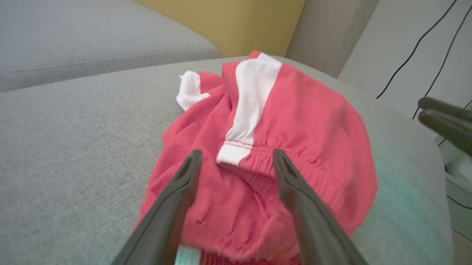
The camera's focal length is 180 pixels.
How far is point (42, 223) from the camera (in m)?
0.10
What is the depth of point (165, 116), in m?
0.19
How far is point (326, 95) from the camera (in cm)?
15.8
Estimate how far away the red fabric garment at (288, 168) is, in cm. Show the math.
Physical size ≈ 16.5 cm
Opposite edges: (165, 131), (374, 195)
Size in the image = √((374 - 165)² + (195 - 131)²) = 219 px
Depth = focal length × physical size / size in the image = 180 × 16.5 / 219 = 13.6 cm
